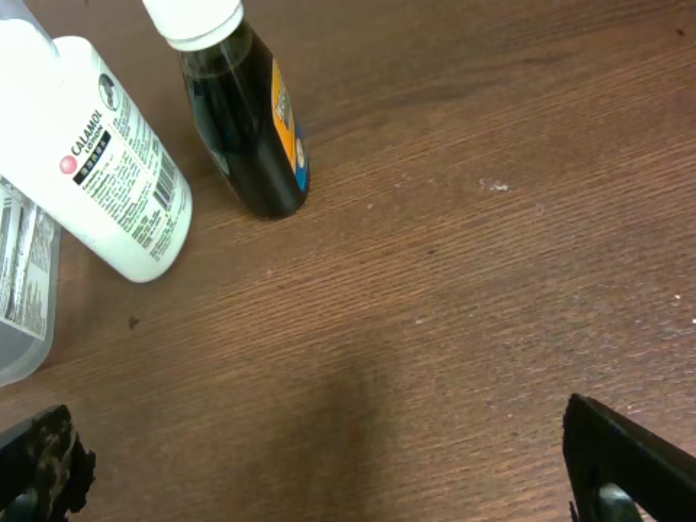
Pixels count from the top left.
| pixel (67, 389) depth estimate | 201 mm |
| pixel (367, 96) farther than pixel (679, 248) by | 64 mm |
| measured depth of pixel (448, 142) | 233 mm |
